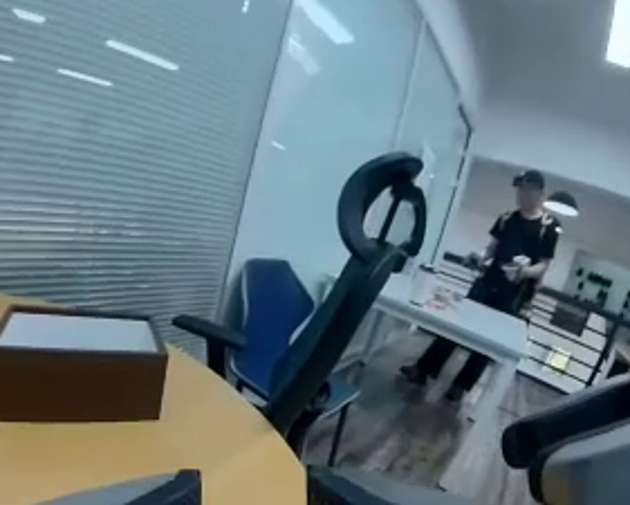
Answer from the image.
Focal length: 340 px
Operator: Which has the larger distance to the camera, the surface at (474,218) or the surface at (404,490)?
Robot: The surface at (474,218) lies farther out.
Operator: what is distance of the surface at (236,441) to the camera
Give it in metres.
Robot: 0.367 meters.
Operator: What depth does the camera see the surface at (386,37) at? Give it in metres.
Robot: It's 1.660 meters away.
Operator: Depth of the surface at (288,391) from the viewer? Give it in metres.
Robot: It's about 0.421 meters away.
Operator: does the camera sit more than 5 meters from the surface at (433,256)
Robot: No
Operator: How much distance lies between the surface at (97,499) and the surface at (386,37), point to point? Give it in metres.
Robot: roughly 2.031 meters
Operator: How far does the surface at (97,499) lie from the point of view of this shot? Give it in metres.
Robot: The camera is 0.059 meters from the surface at (97,499).
